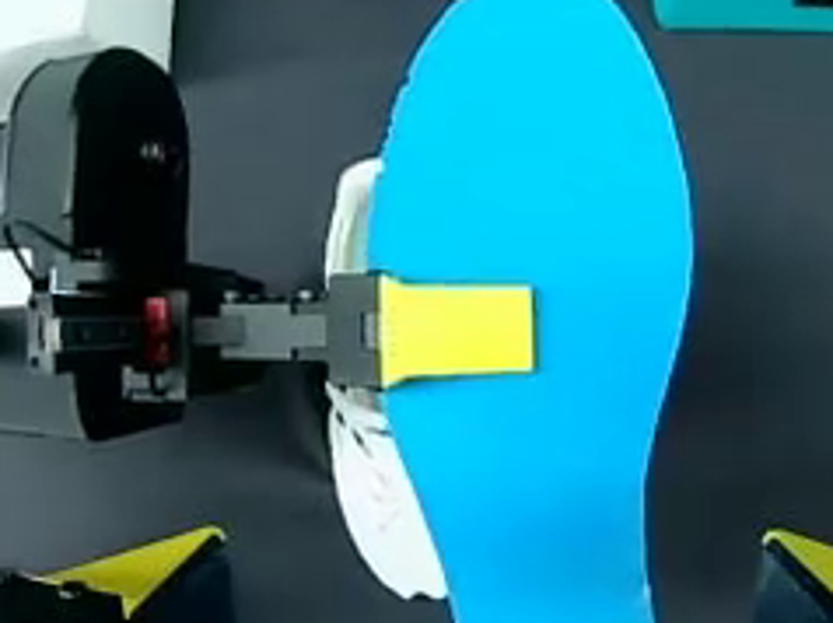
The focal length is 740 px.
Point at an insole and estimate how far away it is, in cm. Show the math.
Position in the image: (533, 169)
Opposite edges: (397, 386), (666, 386)
Span in pixels = 666 - 397 = 269 px
Physical span ≈ 7.1 cm
Depth = focal length · physical span / span in pixels = 740 · 7.1 / 269 = 19.5 cm
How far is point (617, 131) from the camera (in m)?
0.194
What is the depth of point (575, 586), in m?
0.195
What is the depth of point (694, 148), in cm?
52.9
